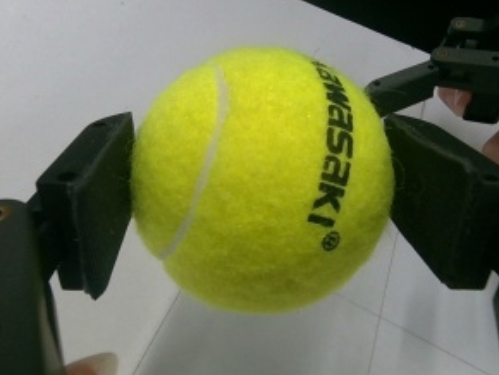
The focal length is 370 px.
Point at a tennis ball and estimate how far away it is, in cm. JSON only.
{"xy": [262, 176], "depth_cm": 6.4}
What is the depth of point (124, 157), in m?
0.095
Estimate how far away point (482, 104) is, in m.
0.197
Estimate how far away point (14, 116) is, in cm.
20.8
